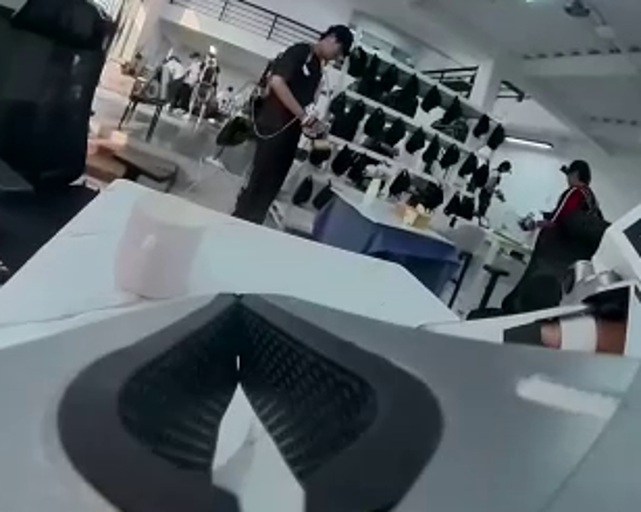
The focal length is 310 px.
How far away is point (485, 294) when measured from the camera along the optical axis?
1.88m

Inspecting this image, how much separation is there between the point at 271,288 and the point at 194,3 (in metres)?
5.21

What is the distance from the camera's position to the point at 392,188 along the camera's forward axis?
9.708ft

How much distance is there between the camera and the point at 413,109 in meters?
2.80

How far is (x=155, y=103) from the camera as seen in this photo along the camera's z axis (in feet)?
8.72

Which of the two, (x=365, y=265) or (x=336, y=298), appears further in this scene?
(x=365, y=265)

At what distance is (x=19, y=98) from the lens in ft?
1.86

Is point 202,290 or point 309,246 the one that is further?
point 309,246

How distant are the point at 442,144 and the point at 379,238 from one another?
1.81 m

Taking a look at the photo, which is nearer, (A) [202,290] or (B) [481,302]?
(A) [202,290]

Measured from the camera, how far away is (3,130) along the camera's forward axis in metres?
0.55

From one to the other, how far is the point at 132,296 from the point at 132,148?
112.66 inches

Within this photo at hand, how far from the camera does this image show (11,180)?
437 millimetres

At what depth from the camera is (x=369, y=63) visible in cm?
238.9

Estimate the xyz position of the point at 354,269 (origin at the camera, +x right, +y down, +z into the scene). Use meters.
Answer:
(0.070, 0.028, 0.680)

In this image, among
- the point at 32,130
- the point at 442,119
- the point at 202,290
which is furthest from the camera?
the point at 442,119

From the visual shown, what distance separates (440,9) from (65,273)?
408.7 centimetres

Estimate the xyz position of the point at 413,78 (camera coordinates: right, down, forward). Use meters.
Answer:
(0.922, -1.526, 2.596)

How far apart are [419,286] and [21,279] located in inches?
28.27

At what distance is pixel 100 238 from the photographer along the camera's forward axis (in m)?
0.34

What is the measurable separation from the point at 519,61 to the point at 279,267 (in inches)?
181.43

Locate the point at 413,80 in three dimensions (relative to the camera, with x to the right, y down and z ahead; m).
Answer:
(0.921, -1.511, 2.608)

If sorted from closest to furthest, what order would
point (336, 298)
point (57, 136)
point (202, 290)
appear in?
point (202, 290)
point (336, 298)
point (57, 136)
